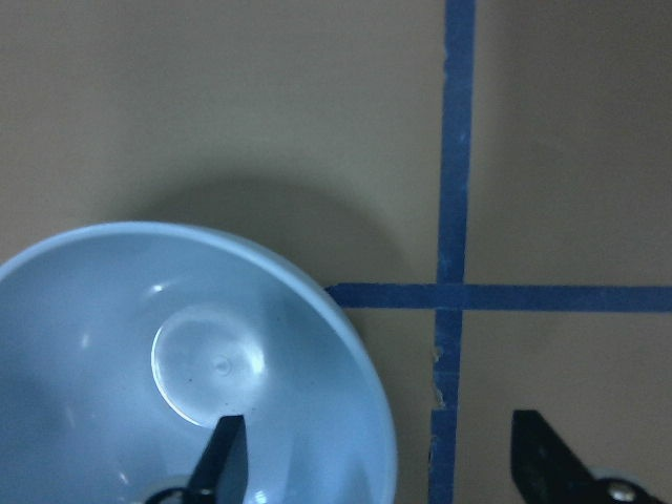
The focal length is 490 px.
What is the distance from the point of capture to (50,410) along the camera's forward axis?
0.172m

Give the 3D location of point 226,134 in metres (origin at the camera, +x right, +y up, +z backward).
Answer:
(-0.040, 0.043, -0.174)

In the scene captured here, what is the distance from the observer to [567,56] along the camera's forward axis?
6.29 inches

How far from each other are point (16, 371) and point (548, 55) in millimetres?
205

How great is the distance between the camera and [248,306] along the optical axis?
0.179 m

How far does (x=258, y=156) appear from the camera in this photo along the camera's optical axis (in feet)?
0.573

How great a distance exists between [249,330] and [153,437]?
0.190ft

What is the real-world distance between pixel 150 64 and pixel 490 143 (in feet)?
0.399

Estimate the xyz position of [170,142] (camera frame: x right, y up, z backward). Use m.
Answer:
(-0.061, 0.040, -0.176)

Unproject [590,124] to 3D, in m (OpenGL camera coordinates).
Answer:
(0.085, 0.044, -0.164)

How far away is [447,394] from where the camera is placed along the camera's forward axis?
0.619ft

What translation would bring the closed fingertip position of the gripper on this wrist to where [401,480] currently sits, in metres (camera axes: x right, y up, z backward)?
(0.013, -0.035, -0.038)

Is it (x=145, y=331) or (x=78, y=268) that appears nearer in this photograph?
(x=78, y=268)

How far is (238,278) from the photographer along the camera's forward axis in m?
0.174

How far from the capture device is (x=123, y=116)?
0.176 meters

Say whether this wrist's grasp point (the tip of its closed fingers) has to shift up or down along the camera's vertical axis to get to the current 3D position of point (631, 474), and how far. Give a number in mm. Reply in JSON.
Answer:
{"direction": "down", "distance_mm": 29}

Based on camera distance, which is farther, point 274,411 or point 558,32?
point 274,411

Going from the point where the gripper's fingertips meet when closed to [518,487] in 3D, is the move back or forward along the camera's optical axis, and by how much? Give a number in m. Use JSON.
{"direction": "back", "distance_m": 0.040}

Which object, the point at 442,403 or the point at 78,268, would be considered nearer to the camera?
the point at 78,268

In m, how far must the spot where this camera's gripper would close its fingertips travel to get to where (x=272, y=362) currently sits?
0.047

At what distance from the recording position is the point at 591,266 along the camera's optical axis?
0.174 meters

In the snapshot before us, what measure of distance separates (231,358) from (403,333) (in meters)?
0.067

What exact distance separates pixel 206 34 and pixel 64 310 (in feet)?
0.346

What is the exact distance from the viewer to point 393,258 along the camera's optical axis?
179 mm

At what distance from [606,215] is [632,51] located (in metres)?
0.054
